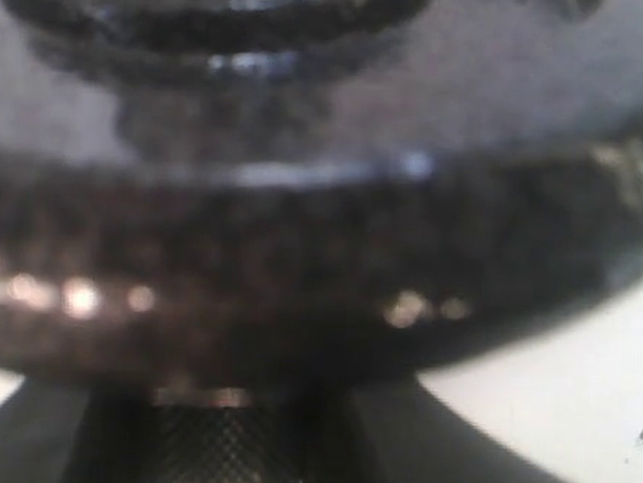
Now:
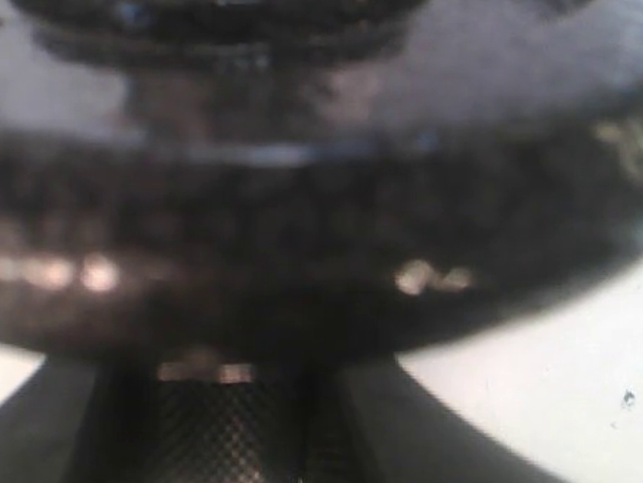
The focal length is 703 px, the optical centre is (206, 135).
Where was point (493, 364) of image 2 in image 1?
[519, 390]
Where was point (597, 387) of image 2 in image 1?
[616, 424]
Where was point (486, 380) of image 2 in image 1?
[510, 405]
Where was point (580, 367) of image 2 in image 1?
[602, 402]
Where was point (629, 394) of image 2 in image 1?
out of view
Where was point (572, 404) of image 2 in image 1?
[589, 438]
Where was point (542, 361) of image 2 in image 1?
[566, 392]
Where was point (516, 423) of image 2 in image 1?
[534, 450]
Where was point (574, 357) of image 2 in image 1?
[597, 392]
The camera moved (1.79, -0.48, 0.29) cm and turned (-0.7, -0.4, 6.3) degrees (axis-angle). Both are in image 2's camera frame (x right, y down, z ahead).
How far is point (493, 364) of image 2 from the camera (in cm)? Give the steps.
Match in image 1: (519, 390)
Lens distortion: small
With the camera's turn undone = (519, 390) rotated by (0.7, 0.4, -6.3) degrees = (549, 345)
Parallax in x = 549 − 493 = 56 px
Pixels from centre = 549 − 206 = 343 px
Depth = (focal length × move right − pixels from centre × move ahead) ÷ parallax = (703 × 1.79 − 343 × 0.29) ÷ 56 = (1258.37 − 99.47) ÷ 56 = 1158.9 ÷ 56 = 20.7 cm
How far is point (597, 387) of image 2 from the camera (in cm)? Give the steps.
Match in image 1: (616, 424)
Lens distortion: small
With the camera's turn undone = (616, 424) rotated by (0.7, 0.4, -6.3) degrees = (650, 368)
Parallax in x = 650 − 597 = 53 px
Pixels from centre = 650 − 206 = 444 px
Depth = (focal length × move right − pixels from centre × move ahead) ÷ parallax = (703 × 1.79 − 444 × 0.29) ÷ 53 = (1258.37 − 128.76) ÷ 53 = 1129.61 ÷ 53 = 21.3 cm
